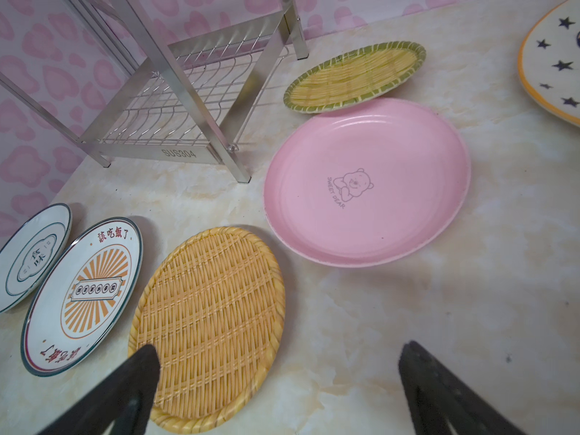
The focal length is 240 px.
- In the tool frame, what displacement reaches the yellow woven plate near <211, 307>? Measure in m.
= left 0.072, then down 0.106, then forward 0.129
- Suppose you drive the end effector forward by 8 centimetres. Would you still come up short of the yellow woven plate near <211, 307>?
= yes
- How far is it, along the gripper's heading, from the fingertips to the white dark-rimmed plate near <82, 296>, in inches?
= 7.9
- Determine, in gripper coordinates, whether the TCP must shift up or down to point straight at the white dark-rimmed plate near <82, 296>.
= down
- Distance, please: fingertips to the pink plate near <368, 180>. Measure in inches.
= 8.6
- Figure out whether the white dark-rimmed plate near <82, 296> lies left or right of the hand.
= left
